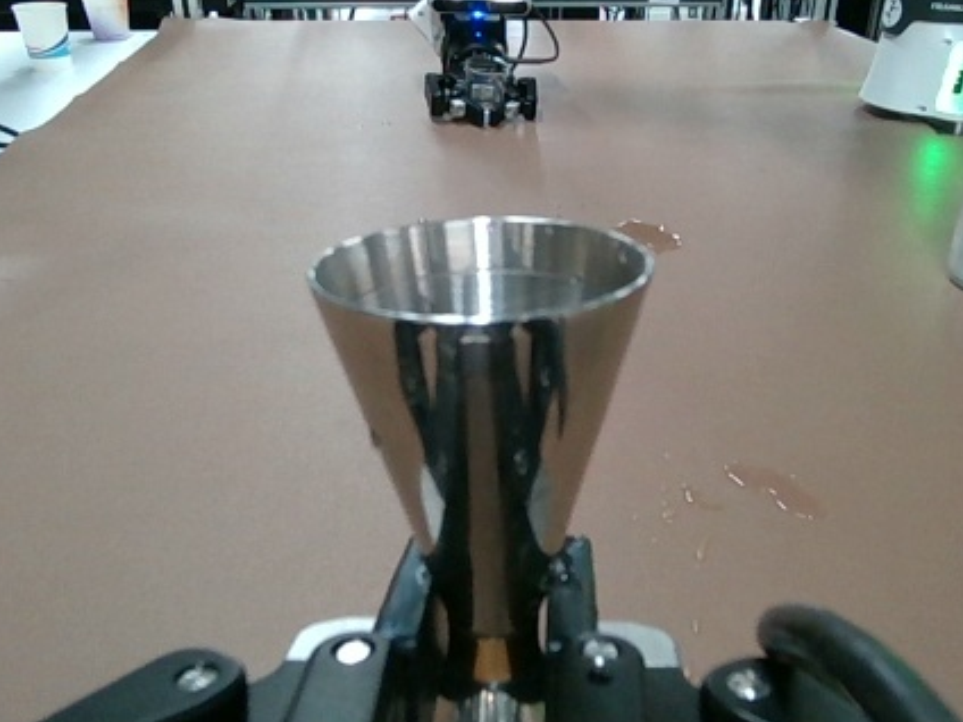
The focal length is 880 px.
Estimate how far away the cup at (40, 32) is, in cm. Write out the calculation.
Physical size: about 7.6 cm
Edge pixels: (40, 3), (40, 60)
Size in pixels = 60 - 3 = 57 px
Distance = focal length * physical size / size in pixels = 880 * 7.6 / 57 = 117.3 cm
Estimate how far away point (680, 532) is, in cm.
38.8
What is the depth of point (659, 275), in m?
0.632
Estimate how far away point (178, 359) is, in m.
0.511
